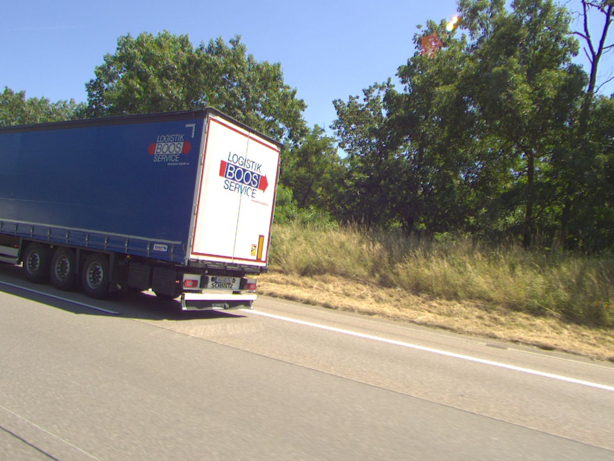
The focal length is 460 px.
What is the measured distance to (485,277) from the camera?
50.3ft

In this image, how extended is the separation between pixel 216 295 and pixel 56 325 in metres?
2.67

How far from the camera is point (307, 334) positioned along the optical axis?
9.44 meters

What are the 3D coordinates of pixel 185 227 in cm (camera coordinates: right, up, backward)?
(-237, 5, -899)

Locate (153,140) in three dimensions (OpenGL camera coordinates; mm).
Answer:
(-3216, 1799, -9763)

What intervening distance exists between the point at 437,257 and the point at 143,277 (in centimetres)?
1069

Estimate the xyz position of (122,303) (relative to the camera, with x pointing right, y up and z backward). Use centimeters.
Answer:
(-397, -151, -983)

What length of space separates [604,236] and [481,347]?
1395 centimetres

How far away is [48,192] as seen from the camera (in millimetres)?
11617

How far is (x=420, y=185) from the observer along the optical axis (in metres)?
22.8

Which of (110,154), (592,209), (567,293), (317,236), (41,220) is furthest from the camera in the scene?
(592,209)

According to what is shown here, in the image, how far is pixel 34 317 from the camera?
295 inches

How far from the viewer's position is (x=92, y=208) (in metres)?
10.7

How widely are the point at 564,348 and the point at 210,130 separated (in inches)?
393

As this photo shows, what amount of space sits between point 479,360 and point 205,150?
6.66 meters

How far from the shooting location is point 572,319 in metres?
13.1

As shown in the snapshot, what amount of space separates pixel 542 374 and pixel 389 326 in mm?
5046

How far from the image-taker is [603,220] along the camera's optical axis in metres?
19.9

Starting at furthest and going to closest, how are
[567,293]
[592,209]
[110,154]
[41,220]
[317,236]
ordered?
[592,209], [317,236], [567,293], [41,220], [110,154]

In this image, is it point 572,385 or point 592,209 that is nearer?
point 572,385

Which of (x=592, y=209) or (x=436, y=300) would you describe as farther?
(x=592, y=209)

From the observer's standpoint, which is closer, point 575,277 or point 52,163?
point 52,163

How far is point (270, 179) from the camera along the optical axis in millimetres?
9526
